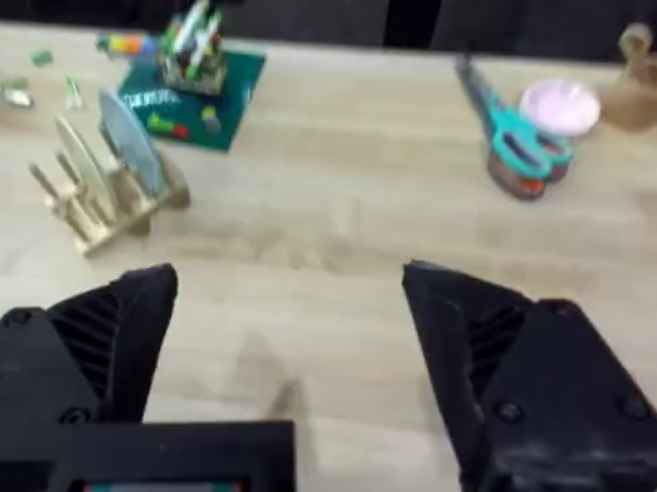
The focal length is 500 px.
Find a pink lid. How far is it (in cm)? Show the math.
Pixel: (559, 101)
Opposite edges: (520, 107), (598, 107)
Span in the image = 598 - 520 = 78 px
Actual span ≈ 8.1 cm
Depth = focal length * actual span / span in the image = 500 * 8.1 / 78 = 51.9 cm
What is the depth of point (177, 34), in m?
0.514
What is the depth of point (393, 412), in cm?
42.9
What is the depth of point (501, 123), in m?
0.542
